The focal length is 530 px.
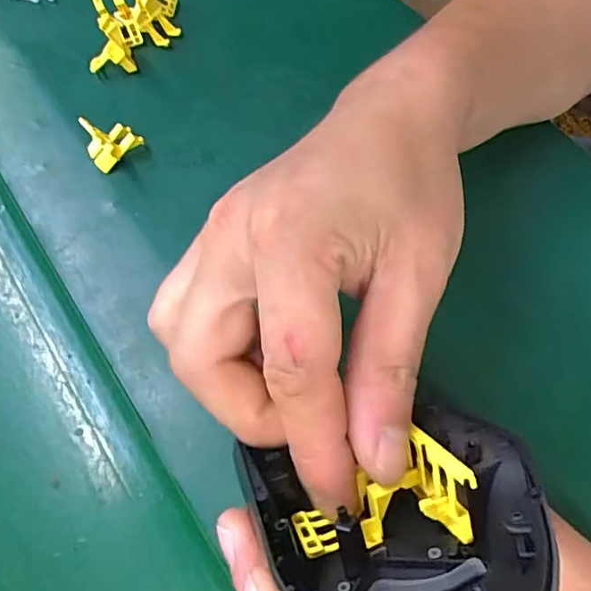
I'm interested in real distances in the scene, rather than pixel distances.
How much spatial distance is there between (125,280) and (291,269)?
0.528 feet

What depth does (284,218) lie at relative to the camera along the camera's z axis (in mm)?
158

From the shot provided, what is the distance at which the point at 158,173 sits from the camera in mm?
317

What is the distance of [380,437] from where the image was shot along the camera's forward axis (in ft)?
0.541

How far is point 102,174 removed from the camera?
31.4cm

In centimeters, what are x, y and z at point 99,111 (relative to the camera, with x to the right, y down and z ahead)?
(-12.3, -11.7, 33.5)

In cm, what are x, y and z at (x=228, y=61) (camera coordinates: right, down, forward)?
(-4.6, -16.1, 35.9)

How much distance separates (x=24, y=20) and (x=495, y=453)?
0.401m

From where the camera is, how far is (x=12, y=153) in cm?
32.2

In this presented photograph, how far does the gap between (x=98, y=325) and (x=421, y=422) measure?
17.6 cm

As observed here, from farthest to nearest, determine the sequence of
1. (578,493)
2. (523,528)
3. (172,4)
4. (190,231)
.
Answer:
(172,4) → (190,231) → (578,493) → (523,528)

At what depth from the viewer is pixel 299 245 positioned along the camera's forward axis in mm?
157

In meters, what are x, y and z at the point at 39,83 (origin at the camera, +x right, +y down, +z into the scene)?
(-0.165, -0.137, 0.343)

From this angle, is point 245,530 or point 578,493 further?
point 578,493

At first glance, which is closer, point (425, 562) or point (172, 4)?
point (425, 562)

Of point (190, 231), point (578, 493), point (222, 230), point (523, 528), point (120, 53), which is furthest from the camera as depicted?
point (120, 53)

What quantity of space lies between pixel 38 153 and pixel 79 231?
0.213ft

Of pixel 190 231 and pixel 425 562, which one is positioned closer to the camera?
pixel 425 562

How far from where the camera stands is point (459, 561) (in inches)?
6.03

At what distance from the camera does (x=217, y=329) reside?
6.80 inches

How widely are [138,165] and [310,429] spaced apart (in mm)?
220

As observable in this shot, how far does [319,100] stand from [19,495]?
68.2 cm

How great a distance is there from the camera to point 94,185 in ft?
1.023
